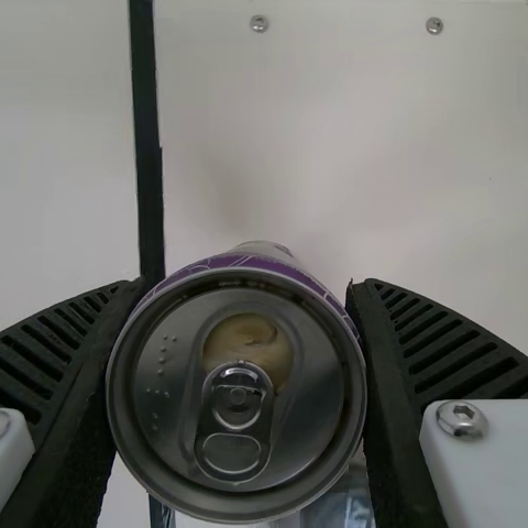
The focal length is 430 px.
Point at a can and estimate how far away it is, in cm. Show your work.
Location: (238, 376)
Endpoints: (114, 437), (358, 342)
Apparent span = sqrt((358 - 114)^2 + (437 - 342)^2) = 262 px
Actual span ≈ 5.4 cm
Distance from the camera = focal length * actual span / apparent span = 430 * 5.4 / 262 = 8.9 cm
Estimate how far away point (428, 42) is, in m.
0.338
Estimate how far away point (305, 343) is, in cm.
9.1
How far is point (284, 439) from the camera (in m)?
0.091
